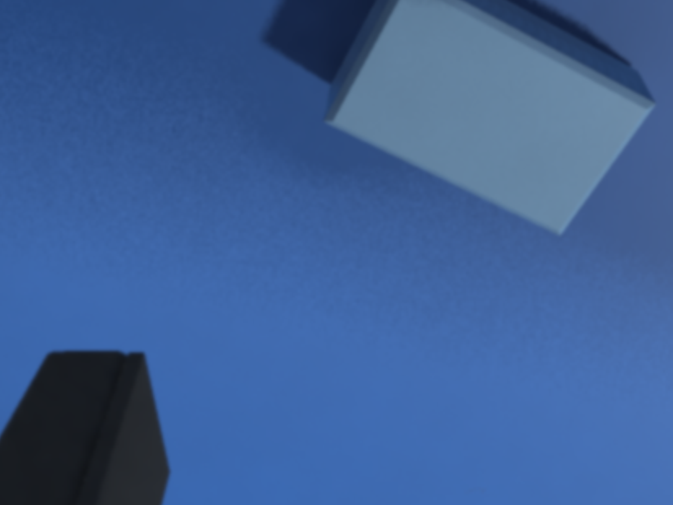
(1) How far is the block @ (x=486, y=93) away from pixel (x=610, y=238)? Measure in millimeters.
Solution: ~51mm
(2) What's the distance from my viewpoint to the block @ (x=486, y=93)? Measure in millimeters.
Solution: ~159mm
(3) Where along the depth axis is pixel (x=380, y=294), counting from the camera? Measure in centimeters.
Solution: ~20.2cm
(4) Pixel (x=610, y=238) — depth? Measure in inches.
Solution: ~7.6in
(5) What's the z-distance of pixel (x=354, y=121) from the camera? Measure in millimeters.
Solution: ~163mm
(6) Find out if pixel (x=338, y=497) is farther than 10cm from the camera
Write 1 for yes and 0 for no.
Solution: 1
